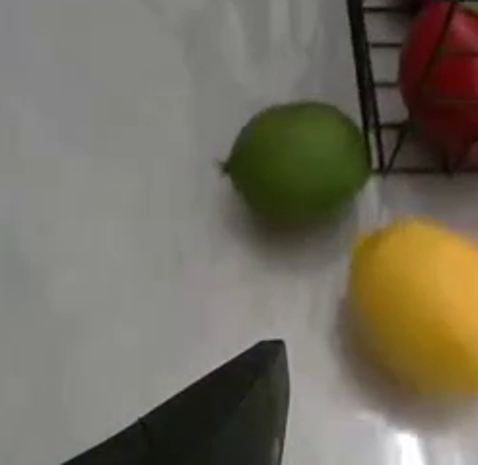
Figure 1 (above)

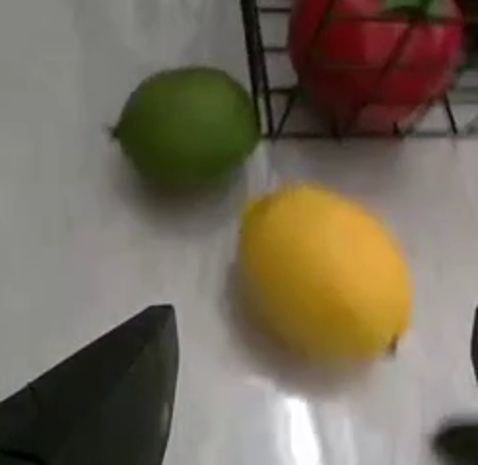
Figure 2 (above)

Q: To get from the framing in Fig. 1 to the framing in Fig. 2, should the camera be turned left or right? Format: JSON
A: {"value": "right"}
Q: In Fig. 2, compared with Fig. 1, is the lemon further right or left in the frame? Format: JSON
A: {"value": "left"}
